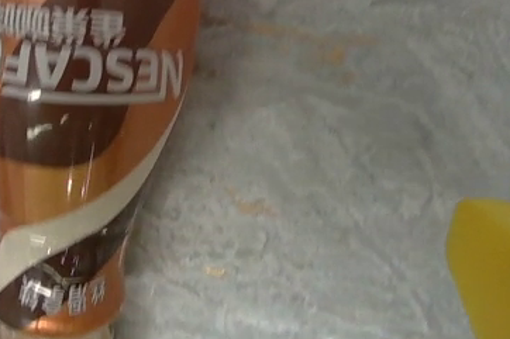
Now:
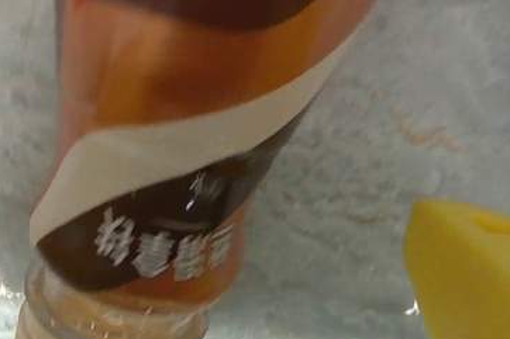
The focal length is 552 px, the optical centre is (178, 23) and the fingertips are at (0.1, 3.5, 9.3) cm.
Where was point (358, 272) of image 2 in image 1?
[216, 312]
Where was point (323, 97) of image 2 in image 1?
[179, 183]
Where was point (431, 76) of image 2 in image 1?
[251, 161]
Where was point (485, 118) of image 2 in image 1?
[293, 189]
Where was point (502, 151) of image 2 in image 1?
[309, 214]
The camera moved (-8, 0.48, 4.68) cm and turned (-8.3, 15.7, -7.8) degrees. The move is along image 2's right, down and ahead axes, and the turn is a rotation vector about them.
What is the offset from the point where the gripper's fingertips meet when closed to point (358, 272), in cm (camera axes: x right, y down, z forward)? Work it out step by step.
In image 1: (216, 312)
Lens distortion: small
Without the rotation = (216, 312) rotated by (8.3, -15.7, 7.8) degrees = (32, 215)
Shift in x = 32 − 358 = -326 px
Pixels from centre = 32 − 178 = -146 px
Depth = (focal length × move right − pixels from centre × move ahead) ÷ shift = (552 × (-8) − (-146) × 4.68) ÷ (-326) = (-4416 − (-683.28)) ÷ (-326) = -3732.72 ÷ (-326) = 11.5 cm
Right of the camera = (x − centre x) × depth ÷ focal length = (358 − 178) × 11.5 ÷ 552 = 3.8 cm
Down from the camera = (y − centre y) × depth ÷ focal length = (272 − 23) × 11.5 ÷ 552 = 5.2 cm
From the fingertips = (right, down, depth) − fingertips = (3.8, 5.2, 11.5) − (0.1, 3.5, 9.3) = (3.7, 1.7, 2.2) cm
Would the fingertips close on that exact spot? no
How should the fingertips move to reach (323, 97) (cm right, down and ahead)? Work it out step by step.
In image 1: (179, 183)
Lens distortion: small
Without the rotation = (179, 183) rotated by (8.3, -15.7, 7.8) degrees = (10, 92)
Shift in x = 10 − 323 = -313 px
Pixels from centre = 10 − 178 = -168 px
Depth = (focal length × move right − pixels from centre × move ahead) ÷ shift = (552 × (-8) − (-168) × 4.68) ÷ (-313) = (-4416 − (-786.24)) ÷ (-313) = -3629.76 ÷ (-313) = 11.6 cm
Right of the camera = (x − centre x) × depth ÷ focal length = (323 − 178) × 11.6 ÷ 552 = 3.0 cm
Down from the camera = (y − centre y) × depth ÷ focal length = (97 − 23) × 11.6 ÷ 552 = 1.6 cm
From the fingertips = (right, down, depth) − fingertips = (3.0, 1.6, 11.6) − (0.1, 3.5, 9.3) = (2.9, -1.9, 2.3) cm
Would the fingertips close on that exact spot? no
